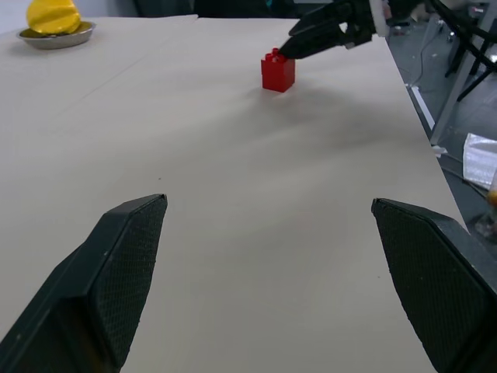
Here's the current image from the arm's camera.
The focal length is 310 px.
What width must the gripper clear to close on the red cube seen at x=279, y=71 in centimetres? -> ~4.4 cm
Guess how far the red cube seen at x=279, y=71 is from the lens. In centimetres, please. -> ~37.8 cm
